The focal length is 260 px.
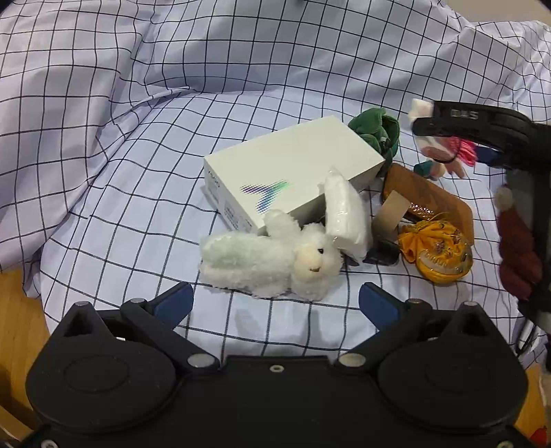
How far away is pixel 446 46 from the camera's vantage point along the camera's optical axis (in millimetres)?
272

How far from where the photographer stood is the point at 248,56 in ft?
1.090

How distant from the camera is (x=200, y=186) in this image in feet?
0.889

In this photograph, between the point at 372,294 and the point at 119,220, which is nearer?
the point at 372,294

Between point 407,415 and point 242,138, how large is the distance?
0.337m

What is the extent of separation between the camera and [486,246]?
0.933ft

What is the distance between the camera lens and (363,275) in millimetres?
237

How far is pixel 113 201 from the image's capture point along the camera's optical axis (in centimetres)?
24.1

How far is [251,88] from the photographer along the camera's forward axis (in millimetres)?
394

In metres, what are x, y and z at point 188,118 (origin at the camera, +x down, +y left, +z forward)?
(-0.151, 0.127, 0.329)

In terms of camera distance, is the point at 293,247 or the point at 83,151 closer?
the point at 293,247

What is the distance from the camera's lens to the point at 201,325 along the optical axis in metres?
0.197

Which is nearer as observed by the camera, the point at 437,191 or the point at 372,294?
the point at 372,294

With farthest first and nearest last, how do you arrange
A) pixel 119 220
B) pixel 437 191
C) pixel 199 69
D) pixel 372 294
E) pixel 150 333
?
pixel 199 69
pixel 437 191
pixel 119 220
pixel 372 294
pixel 150 333

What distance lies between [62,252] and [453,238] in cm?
41.7

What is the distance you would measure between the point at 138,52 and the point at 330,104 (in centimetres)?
33.8

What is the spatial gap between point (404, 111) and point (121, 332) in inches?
18.84

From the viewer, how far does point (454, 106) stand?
0.447 feet

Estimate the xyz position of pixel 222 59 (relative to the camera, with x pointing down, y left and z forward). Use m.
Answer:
(-0.252, 0.085, 0.328)

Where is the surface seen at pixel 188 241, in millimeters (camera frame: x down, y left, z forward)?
(16, 85, 236)

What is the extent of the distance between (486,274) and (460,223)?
8.2cm

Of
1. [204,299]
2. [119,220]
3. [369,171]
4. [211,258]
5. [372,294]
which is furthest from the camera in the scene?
[369,171]

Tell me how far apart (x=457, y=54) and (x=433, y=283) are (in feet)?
1.200
